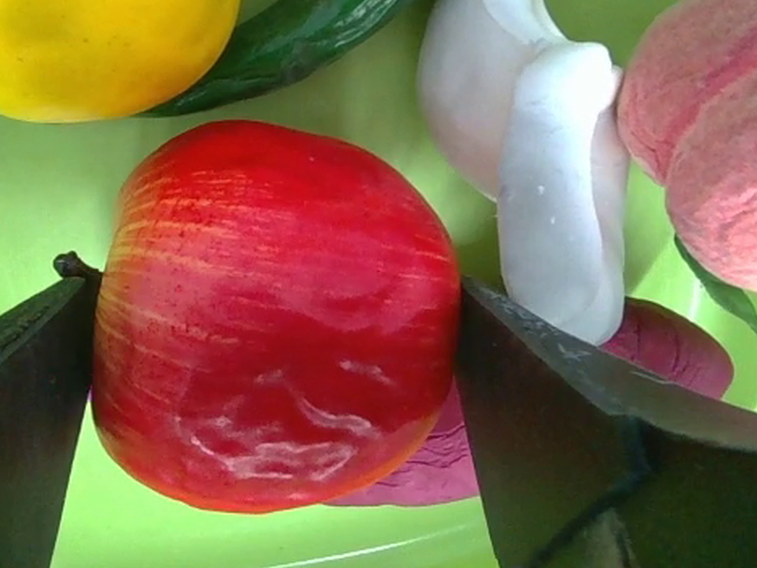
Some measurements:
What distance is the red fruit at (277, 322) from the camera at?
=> The distance between the lens and the red fruit at (277, 322) is 10.9 cm.
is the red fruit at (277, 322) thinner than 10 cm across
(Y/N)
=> Y
